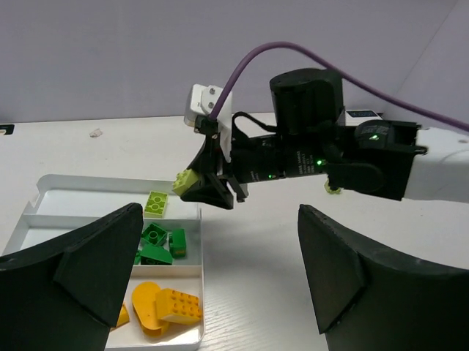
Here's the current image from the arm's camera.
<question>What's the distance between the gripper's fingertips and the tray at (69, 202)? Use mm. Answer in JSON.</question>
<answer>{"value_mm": 423}</answer>
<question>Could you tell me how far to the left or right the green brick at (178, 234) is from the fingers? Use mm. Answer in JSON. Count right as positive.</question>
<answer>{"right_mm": -73}</answer>
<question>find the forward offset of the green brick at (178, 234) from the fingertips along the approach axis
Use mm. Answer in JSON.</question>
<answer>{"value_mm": 131}</answer>
